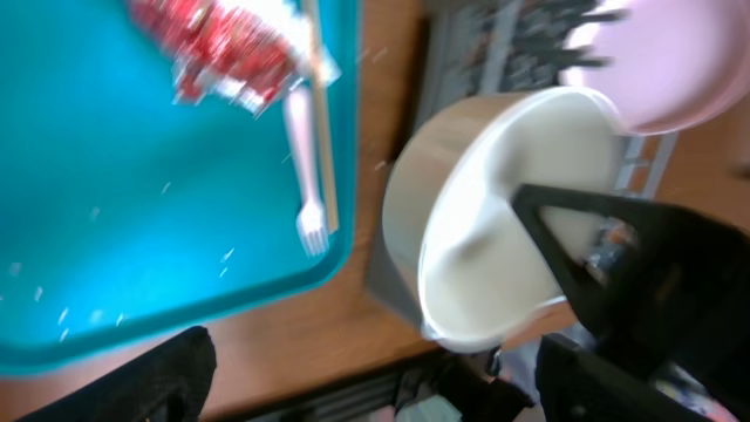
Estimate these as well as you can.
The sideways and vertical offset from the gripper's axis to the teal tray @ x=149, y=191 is 171 millimetres to the left and 40 millimetres down.
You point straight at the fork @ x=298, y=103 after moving 67 millimetres to the left and 12 millimetres up.
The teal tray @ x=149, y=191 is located 260 millimetres from the end effector's fingertips.
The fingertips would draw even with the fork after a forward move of 263 millimetres.
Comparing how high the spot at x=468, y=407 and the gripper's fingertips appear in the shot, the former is lower.
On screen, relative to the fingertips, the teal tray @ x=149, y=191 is higher.
